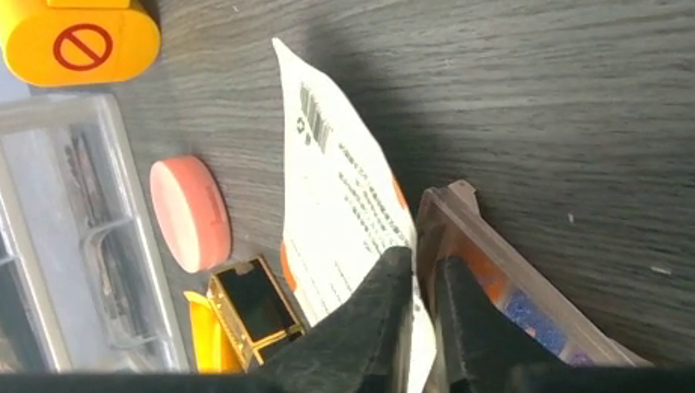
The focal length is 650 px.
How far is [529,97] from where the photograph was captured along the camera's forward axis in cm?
13.1

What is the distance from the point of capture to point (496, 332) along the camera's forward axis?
93 mm

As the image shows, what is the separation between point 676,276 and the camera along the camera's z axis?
0.113 metres

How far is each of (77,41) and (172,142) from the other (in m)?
0.068

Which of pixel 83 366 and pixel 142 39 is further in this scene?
pixel 83 366

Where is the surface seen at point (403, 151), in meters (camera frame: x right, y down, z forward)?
(0.015, -0.012, 0.174)

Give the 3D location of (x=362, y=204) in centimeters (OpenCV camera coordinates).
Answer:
(0.5, 0.2, 17.0)

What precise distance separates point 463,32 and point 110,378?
4.81 inches

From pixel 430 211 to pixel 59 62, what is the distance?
20.8 cm

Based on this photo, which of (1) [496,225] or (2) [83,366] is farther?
(2) [83,366]

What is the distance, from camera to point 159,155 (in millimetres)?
370

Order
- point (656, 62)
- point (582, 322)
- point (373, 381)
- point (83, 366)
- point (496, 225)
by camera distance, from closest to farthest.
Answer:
point (373, 381), point (656, 62), point (582, 322), point (496, 225), point (83, 366)

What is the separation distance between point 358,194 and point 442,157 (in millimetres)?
25

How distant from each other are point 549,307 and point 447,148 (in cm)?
4.7

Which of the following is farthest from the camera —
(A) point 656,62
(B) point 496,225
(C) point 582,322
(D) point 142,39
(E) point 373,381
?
(D) point 142,39

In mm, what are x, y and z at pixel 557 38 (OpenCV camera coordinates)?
(41, -31, 121)

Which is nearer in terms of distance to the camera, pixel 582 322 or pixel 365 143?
pixel 582 322

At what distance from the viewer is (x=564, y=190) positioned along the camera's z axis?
13.0cm

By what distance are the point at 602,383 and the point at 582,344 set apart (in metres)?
0.103

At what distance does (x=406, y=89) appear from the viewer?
16.6cm

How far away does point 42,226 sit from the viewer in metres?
0.405

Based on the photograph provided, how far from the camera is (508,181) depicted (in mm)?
143

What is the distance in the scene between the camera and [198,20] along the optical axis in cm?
26.9
